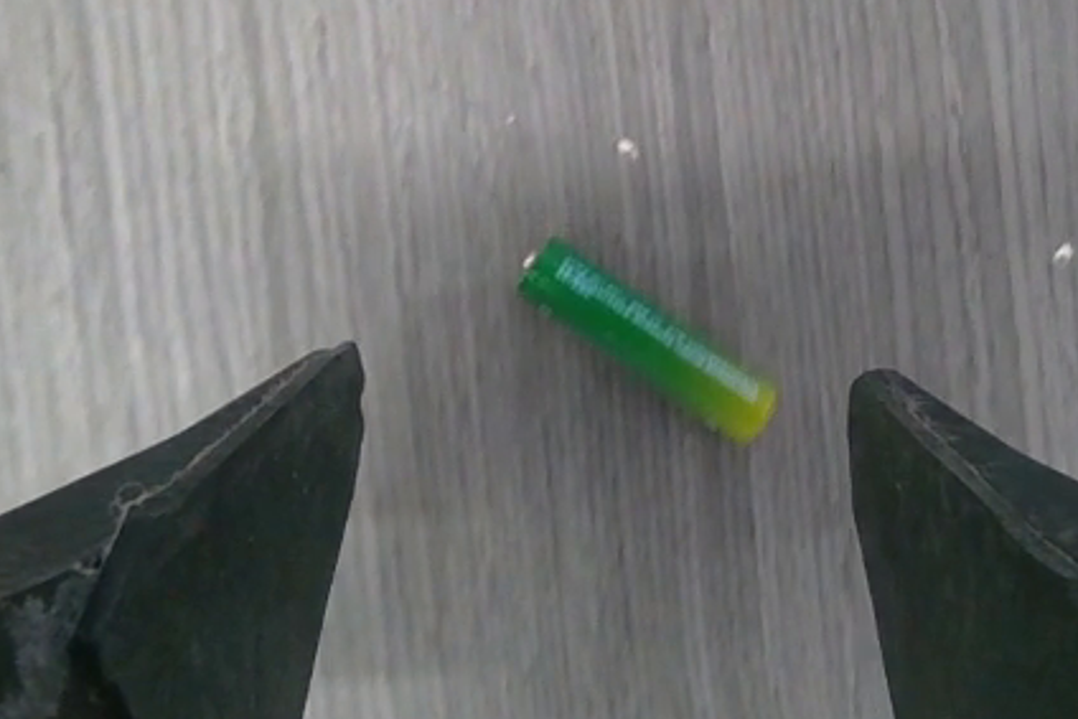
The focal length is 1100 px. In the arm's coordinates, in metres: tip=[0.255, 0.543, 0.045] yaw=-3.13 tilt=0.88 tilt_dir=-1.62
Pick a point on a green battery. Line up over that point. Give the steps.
Green battery: at (565, 285)
Going straight down, the gripper lands at: (589, 364)
Gap right in the image ≈ -0.004 m
Gap up in the image ≈ 0.012 m
Image right, in the arm's axes = (cos(yaw), sin(yaw)) = (cos(-3.13), sin(-3.13)) = (-1.000, -0.012)
Image up, in the arm's axes = (-sin(yaw), cos(yaw)) = (0.012, -1.000)
Move = gap right × image right + gap up × image up = -0.004 × (-1.000, -0.012) + 0.012 × (0.012, -1.000) = (0.004, -0.012) m
New position = tip + move = (0.255, 0.543) + (0.004, -0.012) = (0.259, 0.531) m
Length of the move = √(0.004² + (-0.012)²) = 0.013 m
Lined up already (within 0.02 m)? 0.013 < 0.02, so yes
